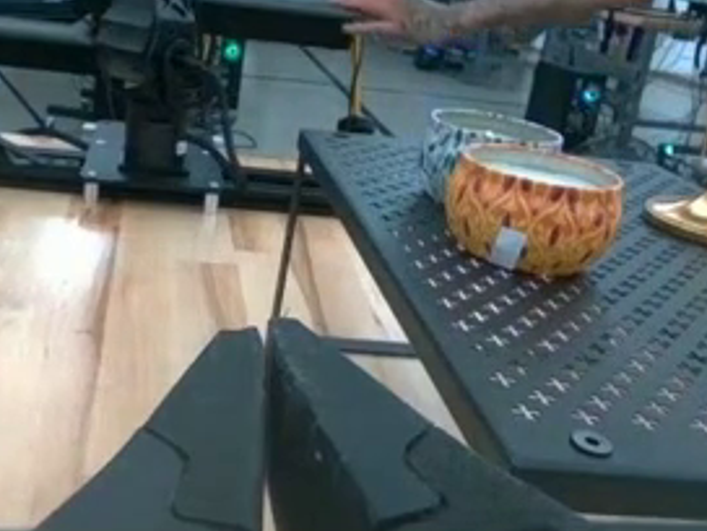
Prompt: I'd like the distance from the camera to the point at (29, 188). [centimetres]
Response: 71.8 centimetres, roughly.

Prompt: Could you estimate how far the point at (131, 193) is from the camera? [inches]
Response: Depth: 28.7 inches.

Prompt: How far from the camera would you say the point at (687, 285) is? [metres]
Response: The point at (687, 285) sits about 0.343 metres away.

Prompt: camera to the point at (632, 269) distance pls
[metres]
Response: Roughly 0.352 metres.

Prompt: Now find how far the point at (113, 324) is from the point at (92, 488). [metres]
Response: Just about 0.474 metres.

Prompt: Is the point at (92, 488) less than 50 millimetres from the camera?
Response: No.

